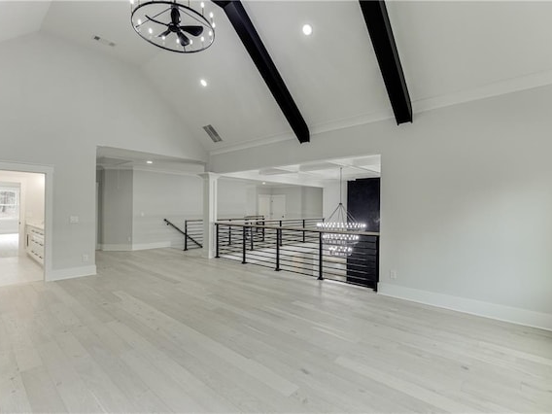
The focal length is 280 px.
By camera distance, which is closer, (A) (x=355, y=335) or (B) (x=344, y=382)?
(B) (x=344, y=382)

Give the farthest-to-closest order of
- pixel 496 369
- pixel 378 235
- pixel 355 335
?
1. pixel 378 235
2. pixel 355 335
3. pixel 496 369

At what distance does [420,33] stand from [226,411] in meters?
4.42

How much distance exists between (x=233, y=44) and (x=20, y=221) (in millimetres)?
8378

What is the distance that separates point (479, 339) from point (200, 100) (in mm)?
6137

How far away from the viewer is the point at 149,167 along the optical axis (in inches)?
343

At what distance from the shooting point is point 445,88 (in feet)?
12.6

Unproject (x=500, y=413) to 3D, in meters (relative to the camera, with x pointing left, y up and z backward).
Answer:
(-1.51, -1.40, -1.93)

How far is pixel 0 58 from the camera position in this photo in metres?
4.38

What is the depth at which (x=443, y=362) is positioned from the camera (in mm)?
2539

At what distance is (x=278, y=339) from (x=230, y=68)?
4.57 metres

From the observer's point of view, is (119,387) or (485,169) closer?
(119,387)

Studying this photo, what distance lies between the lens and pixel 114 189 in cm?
865

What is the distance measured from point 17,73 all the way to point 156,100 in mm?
2437

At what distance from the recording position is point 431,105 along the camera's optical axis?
4.02 m

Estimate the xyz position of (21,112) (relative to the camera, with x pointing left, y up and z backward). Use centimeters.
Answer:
(440, 164, -461)

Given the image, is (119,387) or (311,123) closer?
(119,387)

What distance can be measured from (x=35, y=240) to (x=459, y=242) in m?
8.90

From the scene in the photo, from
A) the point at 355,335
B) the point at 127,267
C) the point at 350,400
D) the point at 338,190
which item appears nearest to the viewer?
the point at 350,400

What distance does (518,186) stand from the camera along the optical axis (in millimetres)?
3472

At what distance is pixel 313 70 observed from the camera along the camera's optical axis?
14.4 ft

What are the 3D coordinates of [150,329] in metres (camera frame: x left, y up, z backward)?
(1.42, -1.38, -3.04)

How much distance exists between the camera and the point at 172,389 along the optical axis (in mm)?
2068
